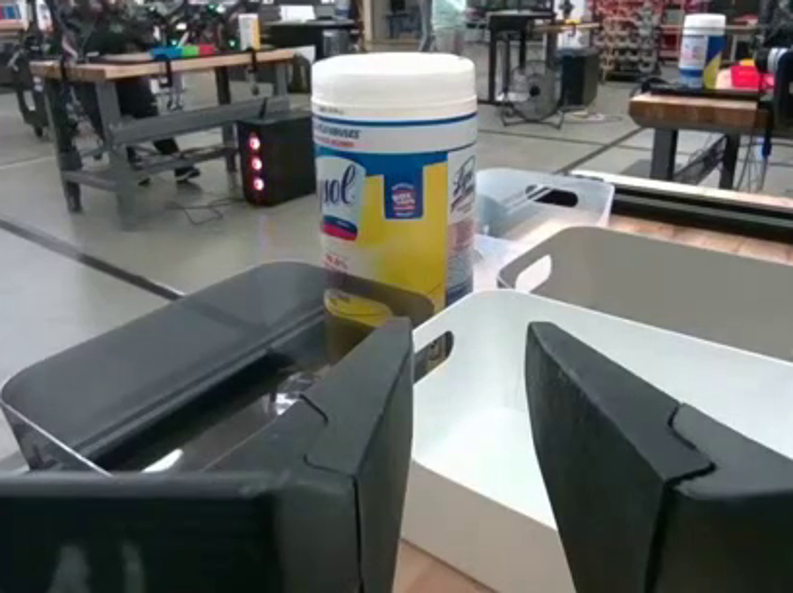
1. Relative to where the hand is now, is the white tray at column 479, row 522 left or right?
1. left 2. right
2.
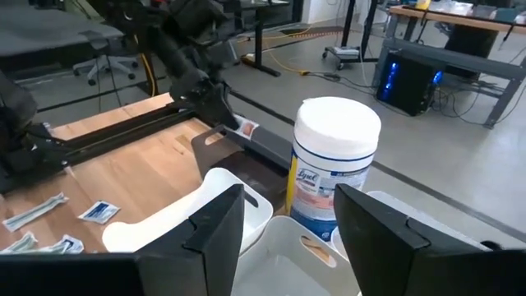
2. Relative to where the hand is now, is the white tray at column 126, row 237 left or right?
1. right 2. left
2.
